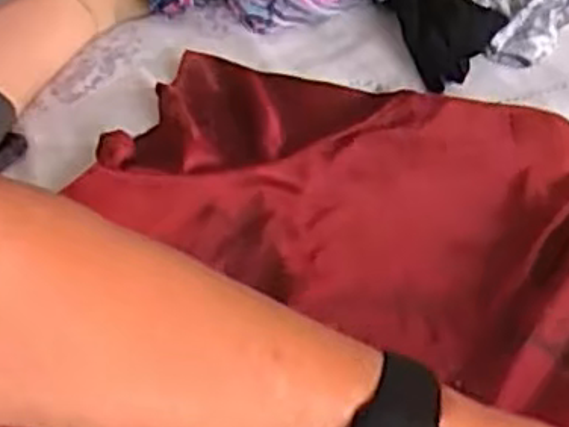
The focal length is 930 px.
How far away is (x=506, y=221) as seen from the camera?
61.7 cm

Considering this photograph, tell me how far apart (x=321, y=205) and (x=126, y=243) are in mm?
348

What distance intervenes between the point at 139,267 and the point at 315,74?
1.529 feet

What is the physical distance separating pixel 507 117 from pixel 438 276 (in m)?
0.131

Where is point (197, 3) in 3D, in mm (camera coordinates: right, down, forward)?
(-78, -188, 832)

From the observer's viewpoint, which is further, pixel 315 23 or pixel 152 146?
pixel 315 23

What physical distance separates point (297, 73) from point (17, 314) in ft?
1.602

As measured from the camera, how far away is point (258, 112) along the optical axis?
706 millimetres

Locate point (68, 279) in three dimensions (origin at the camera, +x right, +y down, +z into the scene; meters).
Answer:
(-0.069, 0.021, 0.308)

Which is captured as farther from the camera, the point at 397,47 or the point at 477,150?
the point at 397,47

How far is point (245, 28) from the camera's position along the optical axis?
81.2 centimetres

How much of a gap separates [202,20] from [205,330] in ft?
1.833

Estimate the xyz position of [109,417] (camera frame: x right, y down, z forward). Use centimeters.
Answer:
(-5.7, 6.6, 31.3)

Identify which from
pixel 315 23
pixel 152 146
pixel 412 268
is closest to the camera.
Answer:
pixel 412 268

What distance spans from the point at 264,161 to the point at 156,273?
0.373 metres

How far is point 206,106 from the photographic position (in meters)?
0.717

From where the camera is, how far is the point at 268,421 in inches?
12.47

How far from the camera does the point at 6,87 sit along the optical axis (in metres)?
0.744

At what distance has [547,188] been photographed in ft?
2.052

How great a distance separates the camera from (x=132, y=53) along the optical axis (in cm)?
80.1

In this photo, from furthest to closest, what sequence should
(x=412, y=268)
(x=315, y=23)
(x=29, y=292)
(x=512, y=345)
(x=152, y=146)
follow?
1. (x=315, y=23)
2. (x=152, y=146)
3. (x=412, y=268)
4. (x=512, y=345)
5. (x=29, y=292)

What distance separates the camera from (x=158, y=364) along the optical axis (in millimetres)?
311

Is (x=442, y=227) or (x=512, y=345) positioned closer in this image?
(x=512, y=345)
